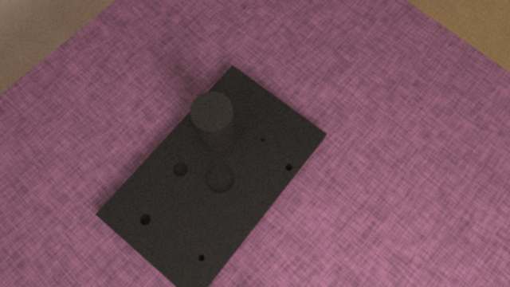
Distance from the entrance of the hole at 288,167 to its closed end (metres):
0.009 metres
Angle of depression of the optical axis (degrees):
72°
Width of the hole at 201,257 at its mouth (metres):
0.006 metres
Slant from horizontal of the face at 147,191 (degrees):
0°
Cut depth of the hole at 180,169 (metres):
0.005 metres
